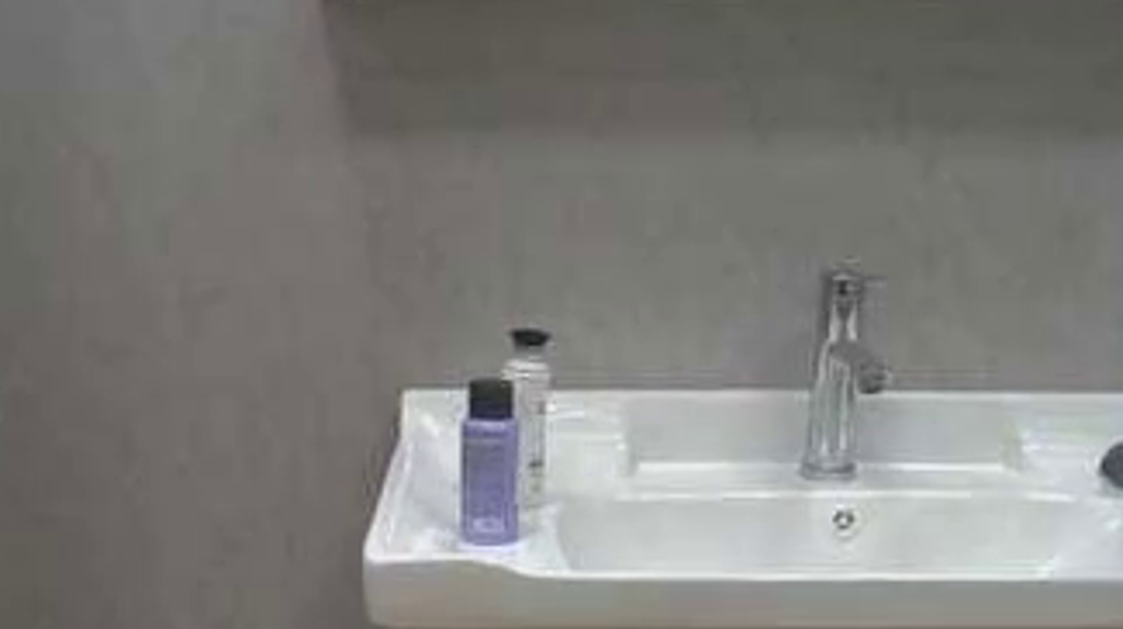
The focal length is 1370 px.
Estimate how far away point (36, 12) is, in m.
1.232
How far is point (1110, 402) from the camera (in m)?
1.302
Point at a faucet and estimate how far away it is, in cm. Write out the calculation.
Pixel: (851, 371)
Edges: (838, 479), (863, 273)
Apparent size = sqrt((863 - 838)^2 + (479 - 273)^2) = 208 px
True size: about 18.9 cm
Distance from the camera = focal length * true size / apparent size = 1370 * 18.9 / 208 = 124.5 cm
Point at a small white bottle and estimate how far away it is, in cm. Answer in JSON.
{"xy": [526, 371], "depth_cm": 110.2}
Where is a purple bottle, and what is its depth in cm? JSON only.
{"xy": [488, 430], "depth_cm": 100.1}
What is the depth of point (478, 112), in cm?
125.2
